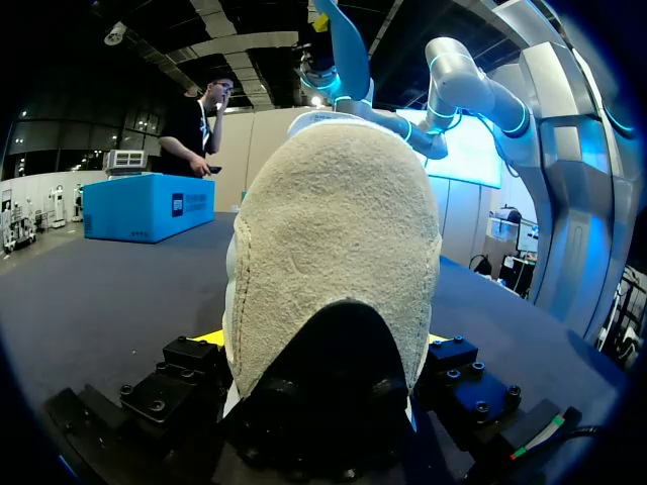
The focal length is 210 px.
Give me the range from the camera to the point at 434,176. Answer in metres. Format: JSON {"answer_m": 1.7}
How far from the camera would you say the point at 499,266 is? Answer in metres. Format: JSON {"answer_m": 2.0}
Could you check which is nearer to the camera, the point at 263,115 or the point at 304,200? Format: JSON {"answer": "point at 304,200"}
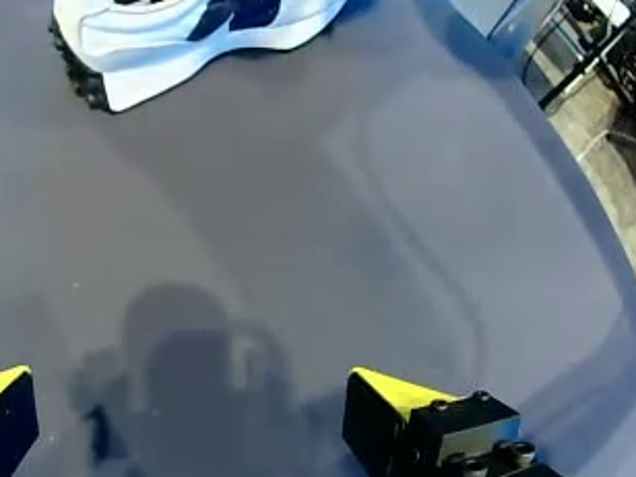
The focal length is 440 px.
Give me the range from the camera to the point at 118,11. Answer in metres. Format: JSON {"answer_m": 0.2}
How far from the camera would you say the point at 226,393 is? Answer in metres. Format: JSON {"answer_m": 0.3}
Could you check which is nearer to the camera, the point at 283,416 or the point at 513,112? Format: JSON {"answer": "point at 283,416"}
